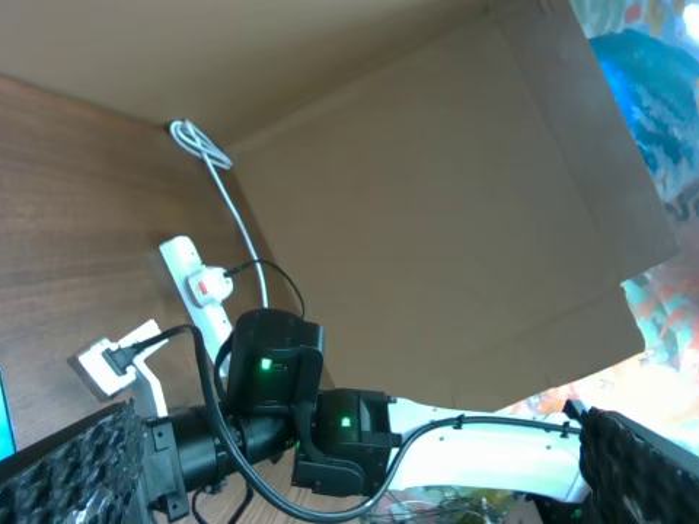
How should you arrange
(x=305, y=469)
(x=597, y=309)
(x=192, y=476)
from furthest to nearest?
(x=597, y=309), (x=305, y=469), (x=192, y=476)

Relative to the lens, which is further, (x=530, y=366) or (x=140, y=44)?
(x=530, y=366)

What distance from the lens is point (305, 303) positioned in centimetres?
107.7

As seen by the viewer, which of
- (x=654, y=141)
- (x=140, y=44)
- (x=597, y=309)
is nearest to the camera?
(x=140, y=44)

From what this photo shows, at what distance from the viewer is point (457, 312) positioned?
39.52 inches

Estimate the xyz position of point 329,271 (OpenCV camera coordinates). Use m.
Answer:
(-0.042, 0.021, 1.055)

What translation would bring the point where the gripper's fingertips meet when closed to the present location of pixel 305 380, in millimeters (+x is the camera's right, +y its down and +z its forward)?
(-37, 56, 263)

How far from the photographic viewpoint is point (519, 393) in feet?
3.267

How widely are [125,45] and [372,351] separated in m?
0.738

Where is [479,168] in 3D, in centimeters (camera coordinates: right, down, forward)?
(27.0, -19.4, 96.3)

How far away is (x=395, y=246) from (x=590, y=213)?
0.407m

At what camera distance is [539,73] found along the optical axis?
0.917 meters

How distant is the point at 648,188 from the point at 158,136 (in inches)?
36.67

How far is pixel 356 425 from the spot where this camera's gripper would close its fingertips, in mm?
289

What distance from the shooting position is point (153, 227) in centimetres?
66.2

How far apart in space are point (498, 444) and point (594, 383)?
2.556 meters

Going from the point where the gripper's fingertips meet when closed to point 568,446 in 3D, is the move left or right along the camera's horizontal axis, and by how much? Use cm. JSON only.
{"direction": "right", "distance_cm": 18.0}

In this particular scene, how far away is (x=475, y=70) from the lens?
0.936 m

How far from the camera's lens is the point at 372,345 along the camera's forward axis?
105.3 centimetres

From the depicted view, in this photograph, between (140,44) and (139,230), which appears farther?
(139,230)

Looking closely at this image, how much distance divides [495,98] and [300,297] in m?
0.595

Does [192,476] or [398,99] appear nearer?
[192,476]

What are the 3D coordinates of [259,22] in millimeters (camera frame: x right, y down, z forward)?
(-122, -328, 648)

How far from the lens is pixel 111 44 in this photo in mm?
554

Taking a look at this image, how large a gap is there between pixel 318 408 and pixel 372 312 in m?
0.665

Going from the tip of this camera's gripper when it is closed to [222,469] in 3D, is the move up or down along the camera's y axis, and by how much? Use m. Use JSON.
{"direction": "down", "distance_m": 0.117}

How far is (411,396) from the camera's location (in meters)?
1.043
